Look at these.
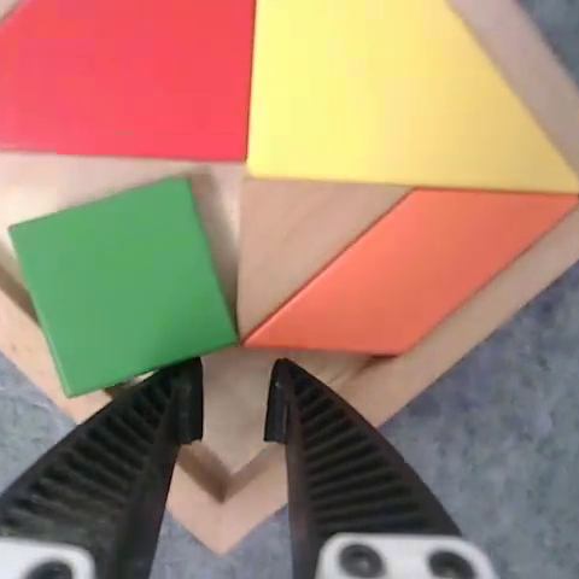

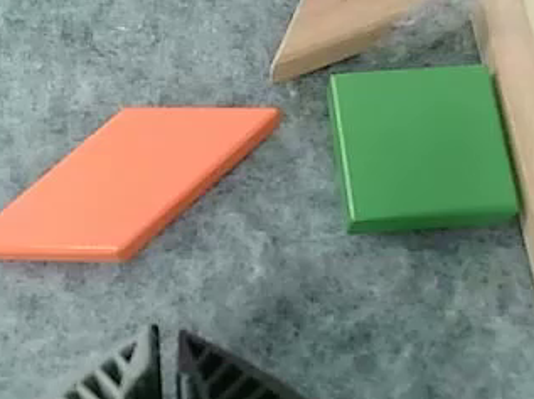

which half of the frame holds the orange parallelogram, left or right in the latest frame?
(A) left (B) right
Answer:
(A) left
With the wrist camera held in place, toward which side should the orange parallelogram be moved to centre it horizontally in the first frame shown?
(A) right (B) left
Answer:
(B) left
